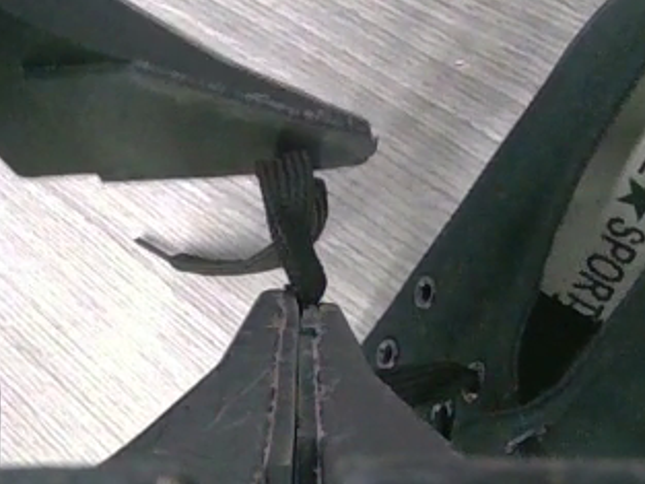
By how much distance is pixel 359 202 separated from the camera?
27.0 cm

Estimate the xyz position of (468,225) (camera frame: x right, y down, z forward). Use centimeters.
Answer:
(3.4, -0.4, 20.6)

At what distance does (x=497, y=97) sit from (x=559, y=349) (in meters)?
0.083

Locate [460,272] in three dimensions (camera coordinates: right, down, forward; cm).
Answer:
(3.2, 0.7, 20.6)

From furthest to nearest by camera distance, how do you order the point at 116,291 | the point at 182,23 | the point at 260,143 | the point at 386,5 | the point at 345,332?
the point at 116,291
the point at 182,23
the point at 386,5
the point at 260,143
the point at 345,332

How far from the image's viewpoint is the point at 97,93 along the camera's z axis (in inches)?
6.03

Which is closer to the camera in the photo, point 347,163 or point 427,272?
point 347,163

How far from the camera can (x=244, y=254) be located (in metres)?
0.294

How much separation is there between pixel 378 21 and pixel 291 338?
16.4 centimetres

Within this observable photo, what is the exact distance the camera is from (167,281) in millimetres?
312

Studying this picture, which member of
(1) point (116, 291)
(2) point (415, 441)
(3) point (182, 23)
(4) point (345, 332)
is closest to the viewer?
(2) point (415, 441)

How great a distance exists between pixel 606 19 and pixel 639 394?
0.078 meters

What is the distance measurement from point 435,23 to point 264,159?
3.70 inches

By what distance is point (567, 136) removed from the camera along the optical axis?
0.182m

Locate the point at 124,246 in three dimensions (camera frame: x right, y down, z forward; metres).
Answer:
(-0.071, 0.001, 0.321)

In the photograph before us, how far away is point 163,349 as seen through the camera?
1.036 ft

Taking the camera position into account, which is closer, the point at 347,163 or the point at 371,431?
the point at 371,431

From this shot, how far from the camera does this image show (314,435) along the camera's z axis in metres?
0.087

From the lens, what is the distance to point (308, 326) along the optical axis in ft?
0.408

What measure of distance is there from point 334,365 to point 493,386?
85 millimetres

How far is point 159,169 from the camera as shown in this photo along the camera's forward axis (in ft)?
0.605

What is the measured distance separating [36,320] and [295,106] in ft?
0.708

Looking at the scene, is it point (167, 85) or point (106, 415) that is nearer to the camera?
point (167, 85)
